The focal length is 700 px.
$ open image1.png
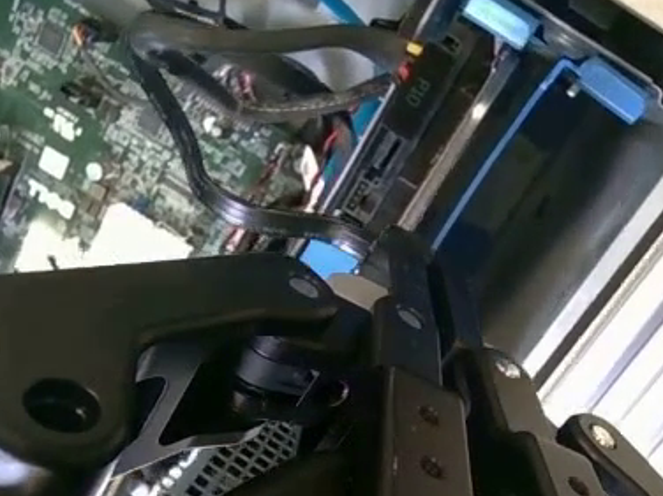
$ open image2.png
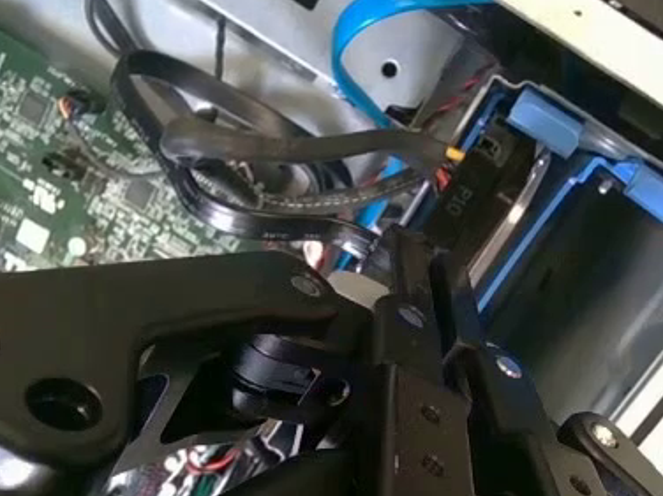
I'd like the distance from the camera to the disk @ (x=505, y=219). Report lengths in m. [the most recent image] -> 0.168m from the camera.
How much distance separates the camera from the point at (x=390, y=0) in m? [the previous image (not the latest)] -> 0.226m.
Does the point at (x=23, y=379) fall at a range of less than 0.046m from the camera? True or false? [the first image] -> false
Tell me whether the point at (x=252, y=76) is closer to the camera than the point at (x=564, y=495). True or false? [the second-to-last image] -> false
